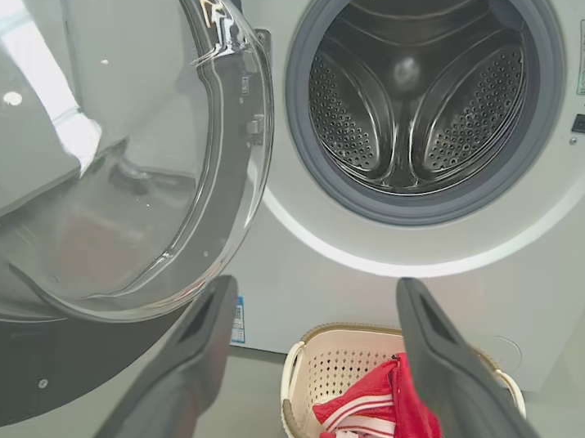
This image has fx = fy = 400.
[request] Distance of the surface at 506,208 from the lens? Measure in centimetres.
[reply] 50.1
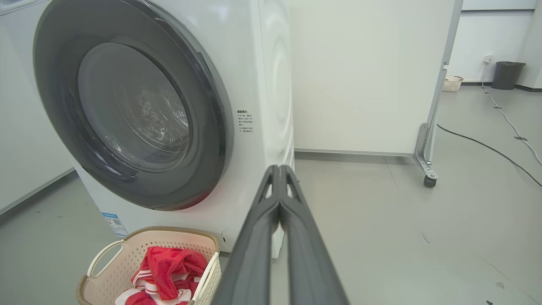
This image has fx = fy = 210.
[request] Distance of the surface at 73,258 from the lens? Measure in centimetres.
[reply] 67.5
